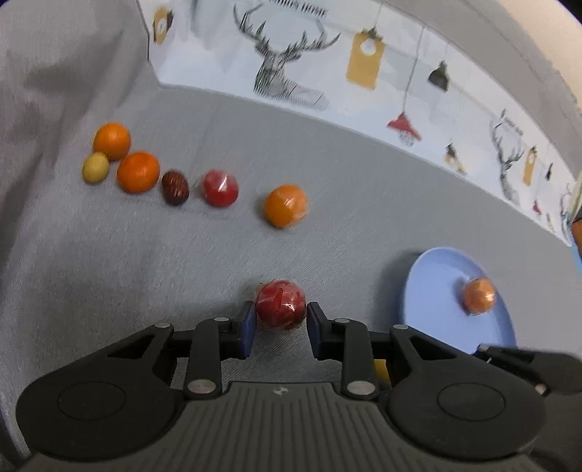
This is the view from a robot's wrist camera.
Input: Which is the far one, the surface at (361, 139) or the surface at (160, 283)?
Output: The surface at (361, 139).
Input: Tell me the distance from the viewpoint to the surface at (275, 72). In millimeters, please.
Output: Approximately 379 millimetres.
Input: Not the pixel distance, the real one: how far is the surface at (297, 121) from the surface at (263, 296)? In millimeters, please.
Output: Approximately 285 millimetres.
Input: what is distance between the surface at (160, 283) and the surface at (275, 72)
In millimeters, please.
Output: Approximately 377 millimetres.
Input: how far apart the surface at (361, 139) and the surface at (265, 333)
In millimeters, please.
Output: Approximately 325 millimetres.
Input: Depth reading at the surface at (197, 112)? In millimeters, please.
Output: Approximately 292 millimetres.
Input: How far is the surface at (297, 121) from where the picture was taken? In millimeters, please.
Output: Approximately 351 millimetres.
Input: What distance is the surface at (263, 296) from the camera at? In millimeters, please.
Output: Approximately 151 millimetres.
